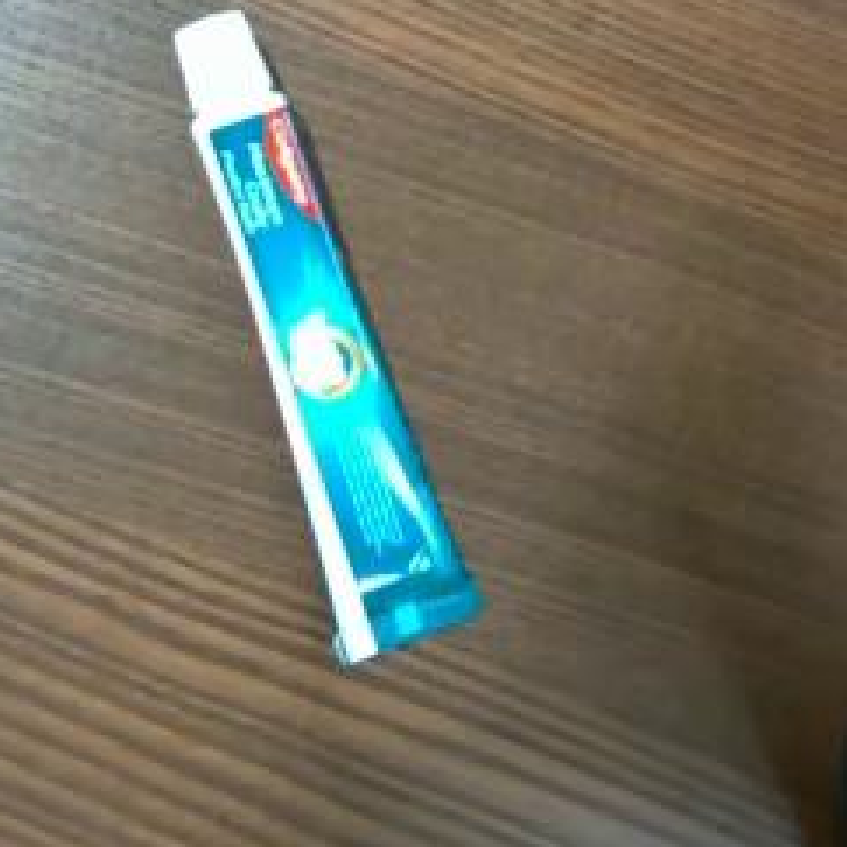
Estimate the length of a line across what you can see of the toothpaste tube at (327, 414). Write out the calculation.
Physical size ~ 14.3 cm
Edges: (177, 32), (415, 638)
Size in pixels = sqrt((415 - 177)**2 + (638 - 32)**2) = 651 px
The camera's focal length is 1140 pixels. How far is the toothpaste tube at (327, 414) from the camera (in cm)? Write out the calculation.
Depth = focal length * physical size / size in pixels = 1140 * 14.3 / 651 = 25.0 cm
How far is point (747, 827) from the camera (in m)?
0.269
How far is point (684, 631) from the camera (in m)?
0.265
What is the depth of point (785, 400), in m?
0.264
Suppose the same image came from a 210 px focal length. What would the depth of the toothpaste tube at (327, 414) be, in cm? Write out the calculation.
Depth = focal length * physical size / size in pixels = 210 * 14.3 / 651 = 4.6 cm
